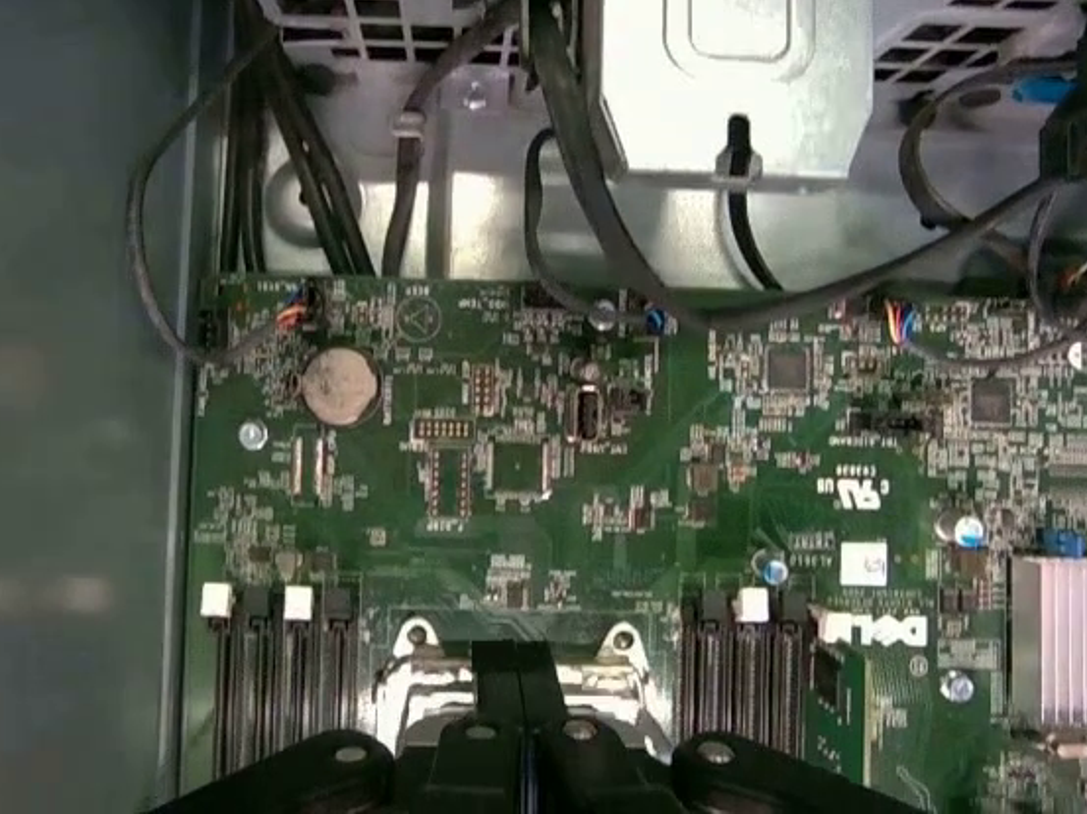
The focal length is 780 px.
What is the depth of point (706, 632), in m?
0.21
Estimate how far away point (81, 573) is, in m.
0.16
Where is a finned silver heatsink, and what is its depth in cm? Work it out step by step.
Location: (1054, 661)
Edges: (1055, 559), (1055, 726)
Apparent size = 726 - 559 = 167 px
True size: about 4.4 cm
Distance = focal length * true size / apparent size = 780 * 4.4 / 167 = 20.6 cm
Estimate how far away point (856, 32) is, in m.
0.14
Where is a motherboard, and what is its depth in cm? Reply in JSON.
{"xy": [806, 537], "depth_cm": 21.3}
